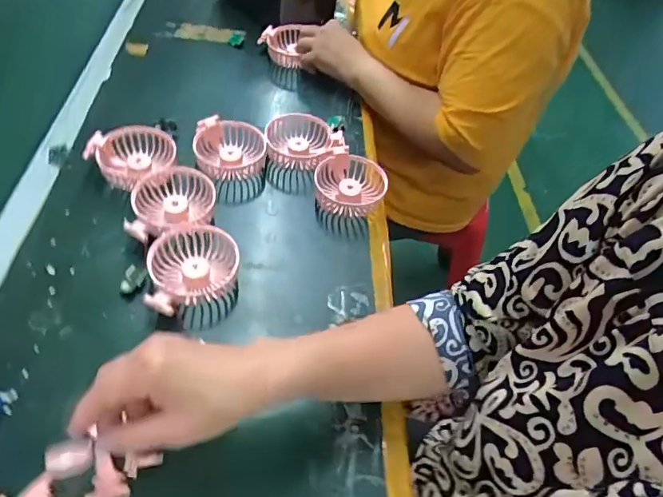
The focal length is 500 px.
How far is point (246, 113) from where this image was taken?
33.28 inches

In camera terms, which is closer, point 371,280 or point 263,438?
point 263,438

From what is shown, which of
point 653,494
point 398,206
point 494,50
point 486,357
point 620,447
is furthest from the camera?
point 398,206

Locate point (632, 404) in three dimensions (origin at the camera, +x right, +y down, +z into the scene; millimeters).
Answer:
(149, 77, 246)

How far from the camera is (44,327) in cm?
46.5

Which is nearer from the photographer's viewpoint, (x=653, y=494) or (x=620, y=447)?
(x=653, y=494)

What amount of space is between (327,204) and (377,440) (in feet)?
0.91

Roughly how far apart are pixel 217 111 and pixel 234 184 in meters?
0.28

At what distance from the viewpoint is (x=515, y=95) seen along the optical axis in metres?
0.60

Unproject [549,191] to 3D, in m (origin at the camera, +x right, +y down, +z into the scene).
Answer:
(0.731, -0.191, 1.658)

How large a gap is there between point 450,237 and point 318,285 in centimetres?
51.1

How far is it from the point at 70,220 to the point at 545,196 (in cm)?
152.0

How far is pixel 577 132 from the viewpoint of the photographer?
1563 mm

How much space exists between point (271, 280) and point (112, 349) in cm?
17.0

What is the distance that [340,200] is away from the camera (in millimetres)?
593

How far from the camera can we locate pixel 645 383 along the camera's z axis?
23.9 cm

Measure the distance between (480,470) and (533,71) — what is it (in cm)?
46.3

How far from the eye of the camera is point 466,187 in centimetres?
84.9

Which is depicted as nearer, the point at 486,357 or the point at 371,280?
the point at 486,357

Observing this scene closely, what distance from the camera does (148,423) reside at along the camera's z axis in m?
0.34

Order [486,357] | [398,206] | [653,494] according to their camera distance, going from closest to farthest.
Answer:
[653,494]
[486,357]
[398,206]

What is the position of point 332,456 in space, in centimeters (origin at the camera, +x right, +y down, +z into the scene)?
(0.1, 17.7, 42.1)

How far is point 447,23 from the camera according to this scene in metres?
0.64
